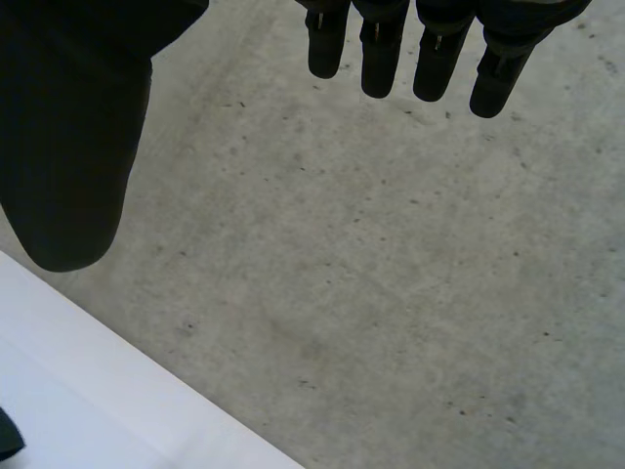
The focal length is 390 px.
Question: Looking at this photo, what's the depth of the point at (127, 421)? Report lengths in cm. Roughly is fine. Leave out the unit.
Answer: 45

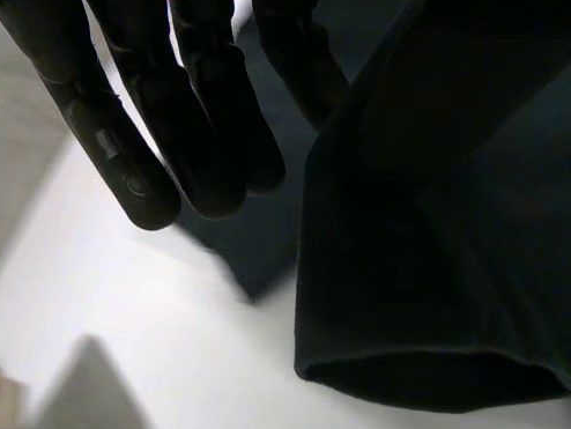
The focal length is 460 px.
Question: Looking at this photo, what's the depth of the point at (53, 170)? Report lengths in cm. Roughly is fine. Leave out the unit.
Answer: 63

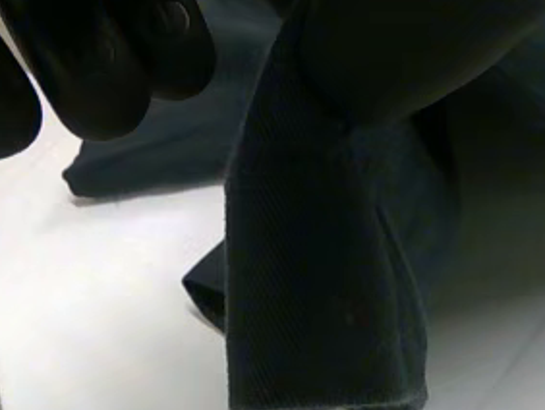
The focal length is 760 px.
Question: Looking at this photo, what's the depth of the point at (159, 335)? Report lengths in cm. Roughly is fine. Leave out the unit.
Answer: 33

